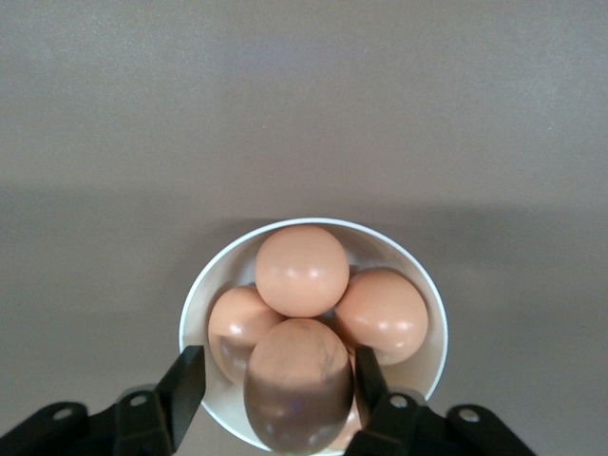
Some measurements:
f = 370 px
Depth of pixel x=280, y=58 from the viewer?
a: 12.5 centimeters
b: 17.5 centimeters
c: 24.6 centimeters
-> b
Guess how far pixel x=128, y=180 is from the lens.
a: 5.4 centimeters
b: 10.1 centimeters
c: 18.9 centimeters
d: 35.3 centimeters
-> c
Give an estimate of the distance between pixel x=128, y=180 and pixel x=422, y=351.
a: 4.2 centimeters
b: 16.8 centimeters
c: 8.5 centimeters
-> b
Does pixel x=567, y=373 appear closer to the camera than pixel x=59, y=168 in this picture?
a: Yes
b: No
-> b
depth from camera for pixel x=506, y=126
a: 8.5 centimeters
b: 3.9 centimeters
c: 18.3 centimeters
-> c
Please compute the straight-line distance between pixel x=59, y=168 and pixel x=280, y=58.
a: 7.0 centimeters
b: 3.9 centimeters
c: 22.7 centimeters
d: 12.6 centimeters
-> d
